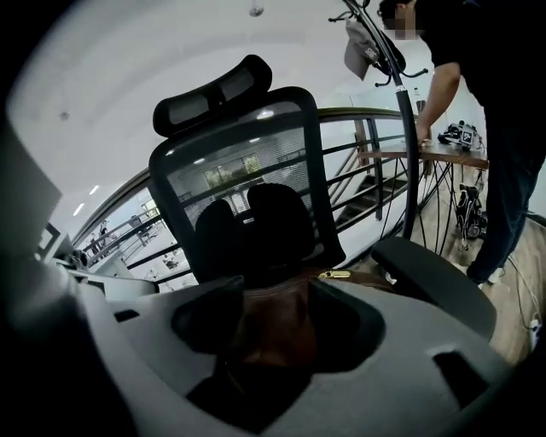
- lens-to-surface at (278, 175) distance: 0.300 metres
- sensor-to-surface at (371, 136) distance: 0.697 metres
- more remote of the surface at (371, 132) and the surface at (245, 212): the surface at (371, 132)
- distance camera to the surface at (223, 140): 0.289 metres
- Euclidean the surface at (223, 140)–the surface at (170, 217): 0.259 metres
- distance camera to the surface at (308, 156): 0.286 metres
